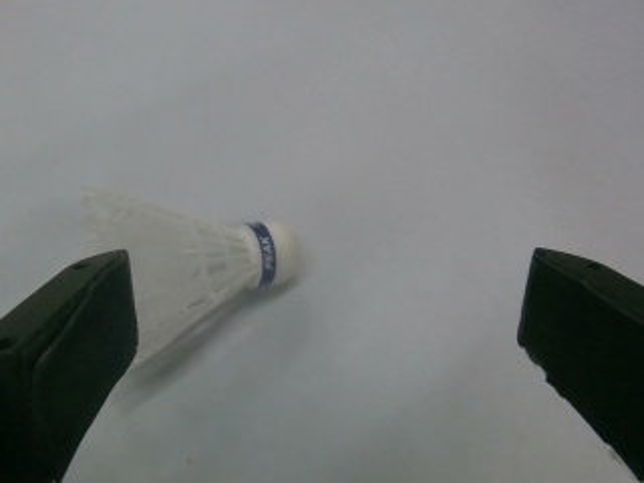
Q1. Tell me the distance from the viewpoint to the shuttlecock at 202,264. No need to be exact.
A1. 0.15 m

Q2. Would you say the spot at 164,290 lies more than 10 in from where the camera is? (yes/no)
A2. No

